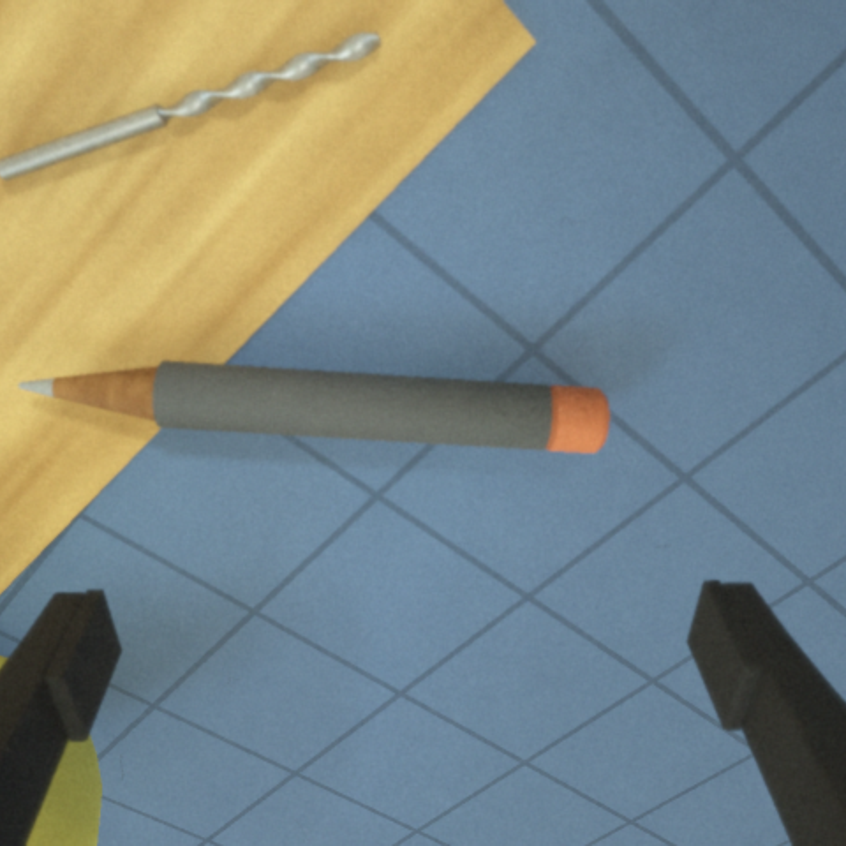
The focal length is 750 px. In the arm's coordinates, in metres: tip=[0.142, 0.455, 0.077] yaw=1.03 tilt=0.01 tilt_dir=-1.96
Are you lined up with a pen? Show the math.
Pen: at (346, 404)
Spot straight below the gripper: (405, 441)
Offset right in the picture ≈ -0.009 m
Offset up in the picture ≈ 0.015 m
Picture right, in the arm's axes = (cos(yaw), sin(yaw)) = (cos(1.03), sin(1.03)) = (0.515, 0.857)
Picture up, in the arm's axes = (-sin(yaw), cos(yaw)) = (-0.857, 0.515)
Move = offset right × picture right + offset up × picture up = -0.009 × (0.515, 0.857) + 0.015 × (-0.857, 0.515) = (-0.017, 0.000) m
New position = tip + move = (0.142, 0.455) + (-0.017, 0.000) = (0.125, 0.455) m
Length of the move = √((-0.017)² + 0.000²) = 0.017 m
Lined up (within 0.02 m)? 0.017 < 0.02, so yes
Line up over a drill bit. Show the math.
Drill bit: at (182, 108)
Spot straight below the gripper: (405, 441)
Offset right in the picture ≈ -0.030 m
Offset up in the picture ≈ 0.058 m
Picture right, in the arm's axes = (cos(yaw), sin(yaw)) = (cos(1.03), sin(1.03)) = (0.515, 0.857)
Picture up, in the arm's axes = (-sin(yaw), cos(yaw)) = (-0.857, 0.515)
Move = offset right × picture right + offset up × picture up = -0.030 × (0.515, 0.857) + 0.058 × (-0.857, 0.515) = (-0.065, 0.004) m
New position = tip + move = (0.142, 0.455) + (-0.065, 0.004) = (0.077, 0.459) m
Length of the move = √((-0.065)² + 0.004²) = 0.065 m
Lined up before the move (within 0.02 m)? 0.065 ≥ 0.02, so no
